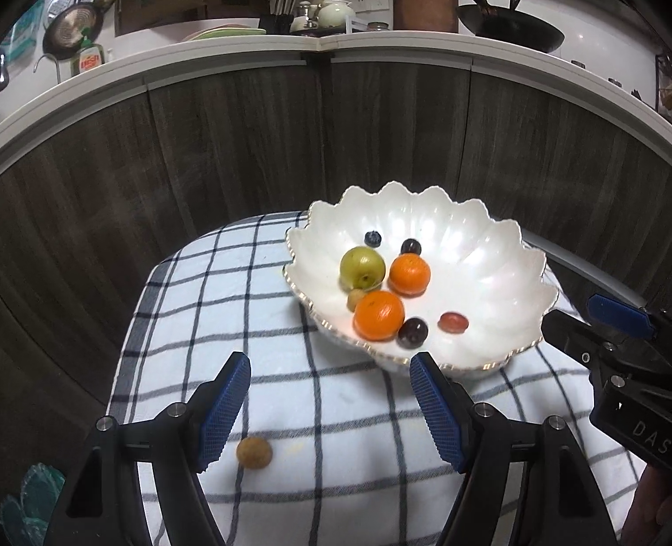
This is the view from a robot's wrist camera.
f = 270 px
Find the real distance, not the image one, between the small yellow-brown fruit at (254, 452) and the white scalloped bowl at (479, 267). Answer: 31.9 cm
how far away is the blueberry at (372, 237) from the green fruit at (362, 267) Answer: 9.2 cm
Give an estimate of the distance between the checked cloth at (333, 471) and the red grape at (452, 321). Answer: 17.2 cm
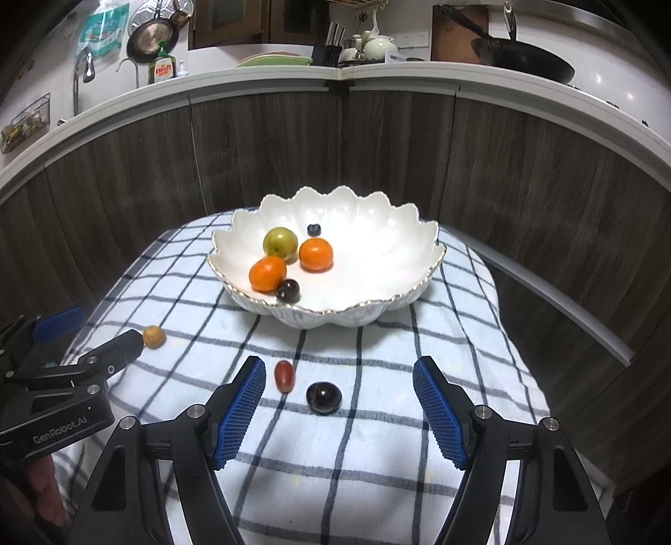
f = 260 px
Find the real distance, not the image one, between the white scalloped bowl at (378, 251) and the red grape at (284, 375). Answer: 23.1 cm
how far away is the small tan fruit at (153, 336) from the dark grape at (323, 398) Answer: 19.9 cm
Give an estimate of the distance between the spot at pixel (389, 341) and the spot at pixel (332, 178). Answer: 68.4 cm
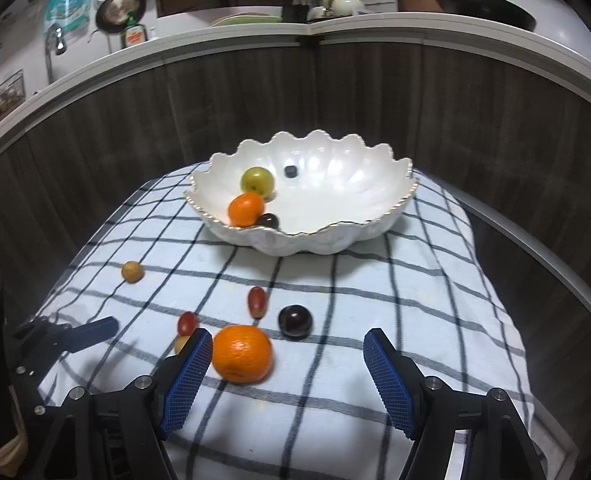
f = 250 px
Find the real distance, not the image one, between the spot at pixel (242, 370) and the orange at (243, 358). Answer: 1.0 cm
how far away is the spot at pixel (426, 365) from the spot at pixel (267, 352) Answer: 12.2 cm
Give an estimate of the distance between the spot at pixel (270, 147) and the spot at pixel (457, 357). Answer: 39.5 cm
